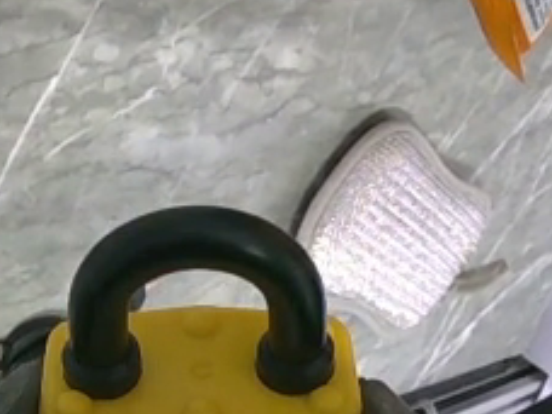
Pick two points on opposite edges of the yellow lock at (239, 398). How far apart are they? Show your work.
Actual size ~ 4.3 cm
Endpoints: (42, 398), (359, 398)
Apparent size = 359 - 42 = 317 px
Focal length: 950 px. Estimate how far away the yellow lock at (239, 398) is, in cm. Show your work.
Depth = focal length * actual size / apparent size = 950 * 4.3 / 317 = 12.9 cm
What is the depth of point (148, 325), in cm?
13.6
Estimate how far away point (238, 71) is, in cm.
35.1
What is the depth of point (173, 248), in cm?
11.3
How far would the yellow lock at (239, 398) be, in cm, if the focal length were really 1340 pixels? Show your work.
Depth = focal length * actual size / apparent size = 1340 * 4.3 / 317 = 18.2 cm
